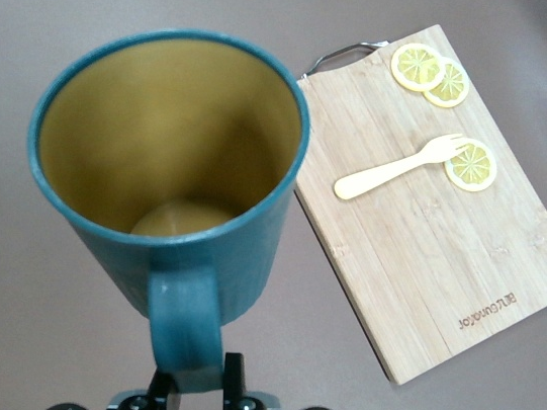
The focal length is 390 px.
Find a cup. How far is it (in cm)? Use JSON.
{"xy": [168, 139], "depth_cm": 14.5}
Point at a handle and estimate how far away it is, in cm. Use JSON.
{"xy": [184, 296], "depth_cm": 9.3}
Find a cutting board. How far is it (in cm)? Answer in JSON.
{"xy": [440, 263], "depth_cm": 40.4}
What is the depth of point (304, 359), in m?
0.395
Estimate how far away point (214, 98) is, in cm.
13.0
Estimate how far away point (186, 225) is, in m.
0.172
